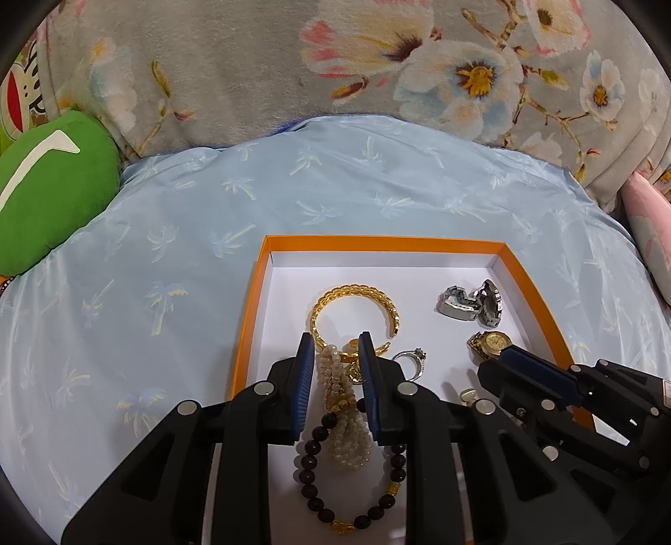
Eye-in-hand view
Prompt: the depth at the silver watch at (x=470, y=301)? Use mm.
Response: 175 mm

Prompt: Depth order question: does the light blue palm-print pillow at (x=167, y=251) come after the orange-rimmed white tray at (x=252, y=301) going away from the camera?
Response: yep

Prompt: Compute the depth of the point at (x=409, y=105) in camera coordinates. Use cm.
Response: 32.4 cm

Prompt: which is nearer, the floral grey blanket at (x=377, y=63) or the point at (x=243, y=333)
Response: the point at (x=243, y=333)

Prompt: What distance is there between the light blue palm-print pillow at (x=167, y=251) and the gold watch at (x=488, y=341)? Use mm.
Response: 276 mm

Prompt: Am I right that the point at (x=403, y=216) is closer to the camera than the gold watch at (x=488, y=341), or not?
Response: nope

